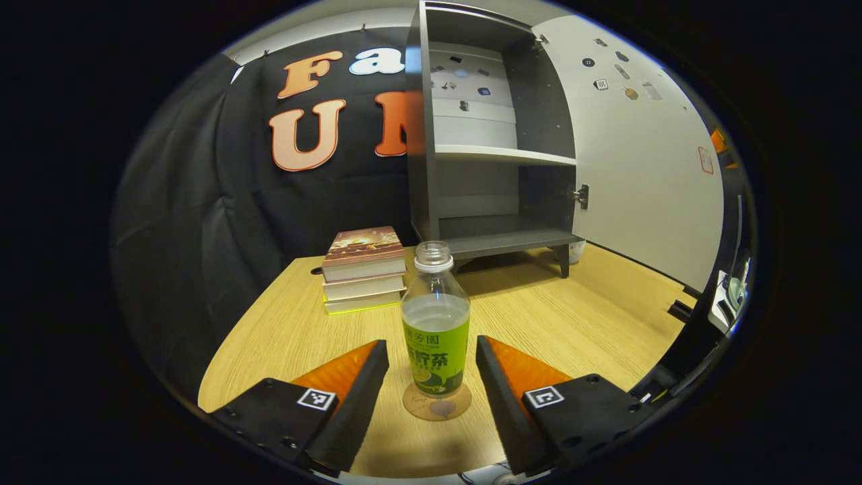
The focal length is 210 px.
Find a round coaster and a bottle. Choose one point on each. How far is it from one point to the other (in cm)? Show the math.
Round coaster: at (423, 405), depth ≈ 19.0 cm
Bottle: at (435, 302), depth ≈ 15.9 cm
Offset across the image ≈ 16.9 cm
Depth offset = 19.0 - 15.9 = 3.1 cm
Straight-line distance = √(offset across the image² + depth offset²) = √(16.9² + 3.1²) = 17.2 cm
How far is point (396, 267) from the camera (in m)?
0.443
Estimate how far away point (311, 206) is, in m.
0.725
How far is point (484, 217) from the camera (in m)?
0.645
